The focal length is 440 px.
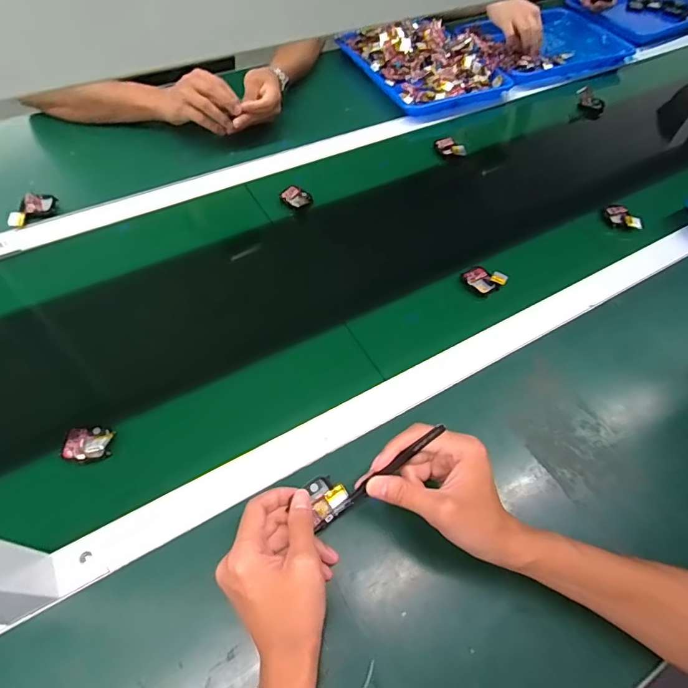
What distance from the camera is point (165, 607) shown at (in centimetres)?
37.3

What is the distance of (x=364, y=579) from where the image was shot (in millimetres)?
389

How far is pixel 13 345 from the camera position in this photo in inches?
27.44

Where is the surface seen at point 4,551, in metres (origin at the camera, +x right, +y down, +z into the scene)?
(-0.250, 0.153, 0.324)

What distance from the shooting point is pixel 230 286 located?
856mm

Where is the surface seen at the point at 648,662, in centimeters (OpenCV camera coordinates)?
(25.6, 26.7, 36.9)

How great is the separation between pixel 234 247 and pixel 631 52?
37.89 inches

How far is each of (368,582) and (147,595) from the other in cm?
19.0

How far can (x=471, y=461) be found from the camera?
1.173 ft

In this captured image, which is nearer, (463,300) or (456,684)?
(456,684)

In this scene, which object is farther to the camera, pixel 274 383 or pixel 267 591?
pixel 274 383

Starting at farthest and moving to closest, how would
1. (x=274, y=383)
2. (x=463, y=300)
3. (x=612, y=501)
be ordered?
(x=274, y=383) > (x=463, y=300) > (x=612, y=501)

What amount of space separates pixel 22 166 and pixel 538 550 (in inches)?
33.86

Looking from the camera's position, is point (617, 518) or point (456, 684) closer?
point (456, 684)

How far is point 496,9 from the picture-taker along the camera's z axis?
856 mm

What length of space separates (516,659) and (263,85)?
2.691 ft

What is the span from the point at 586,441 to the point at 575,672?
21.0cm

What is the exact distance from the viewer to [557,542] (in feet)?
1.147

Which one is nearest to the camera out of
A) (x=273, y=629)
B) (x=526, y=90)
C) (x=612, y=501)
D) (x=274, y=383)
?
(x=273, y=629)

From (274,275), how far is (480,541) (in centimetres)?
64.1

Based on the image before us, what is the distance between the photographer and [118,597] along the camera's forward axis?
0.375 metres

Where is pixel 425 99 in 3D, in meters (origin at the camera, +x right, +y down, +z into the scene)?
(0.154, -0.461, 0.827)

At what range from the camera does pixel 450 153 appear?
0.738 m
